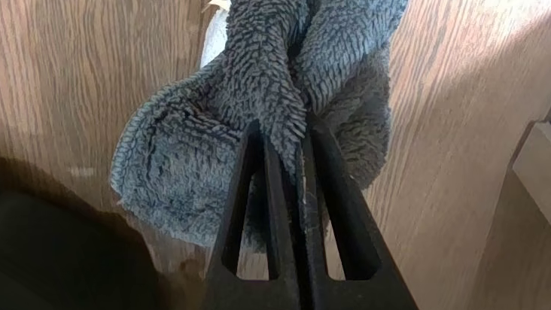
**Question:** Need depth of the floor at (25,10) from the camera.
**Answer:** approximately 42.0 cm

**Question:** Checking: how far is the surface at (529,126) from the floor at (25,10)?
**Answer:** approximately 50.7 cm

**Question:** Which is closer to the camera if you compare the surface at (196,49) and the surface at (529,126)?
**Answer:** the surface at (196,49)

